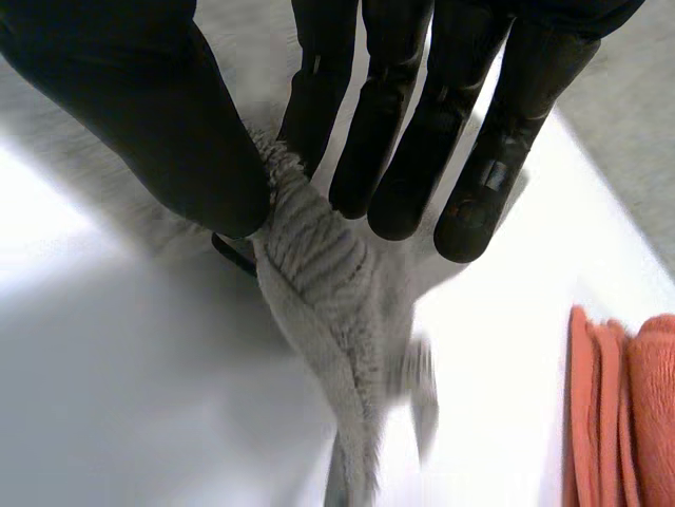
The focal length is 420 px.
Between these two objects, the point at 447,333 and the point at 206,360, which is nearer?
the point at 206,360

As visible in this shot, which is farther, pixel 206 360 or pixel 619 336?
pixel 619 336

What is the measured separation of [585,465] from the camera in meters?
0.250

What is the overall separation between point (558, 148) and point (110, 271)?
531 mm

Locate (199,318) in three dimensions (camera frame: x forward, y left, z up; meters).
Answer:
(0.169, 0.054, -0.028)

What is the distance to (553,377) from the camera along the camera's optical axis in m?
0.289

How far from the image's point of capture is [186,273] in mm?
174

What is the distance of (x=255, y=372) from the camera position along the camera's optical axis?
17.2 centimetres

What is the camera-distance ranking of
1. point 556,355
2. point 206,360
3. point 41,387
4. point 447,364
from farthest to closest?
point 556,355 → point 447,364 → point 206,360 → point 41,387

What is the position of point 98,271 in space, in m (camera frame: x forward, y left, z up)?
(0.156, 0.089, -0.008)

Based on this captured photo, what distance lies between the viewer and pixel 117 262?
161 millimetres

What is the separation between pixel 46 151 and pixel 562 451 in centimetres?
32.3

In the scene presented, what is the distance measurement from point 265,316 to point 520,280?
0.222 meters

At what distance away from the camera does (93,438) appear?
133 mm

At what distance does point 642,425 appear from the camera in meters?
0.263

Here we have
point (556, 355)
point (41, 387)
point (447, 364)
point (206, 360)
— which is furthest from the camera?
point (556, 355)

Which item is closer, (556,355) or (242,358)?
(242,358)

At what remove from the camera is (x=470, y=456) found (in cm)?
21.8

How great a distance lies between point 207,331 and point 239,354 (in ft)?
0.054

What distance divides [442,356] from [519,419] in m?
0.068

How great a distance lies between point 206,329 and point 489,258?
22.1 cm

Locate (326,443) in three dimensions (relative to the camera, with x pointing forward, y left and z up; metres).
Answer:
(0.176, 0.003, -0.082)

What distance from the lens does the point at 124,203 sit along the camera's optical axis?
0.173 meters
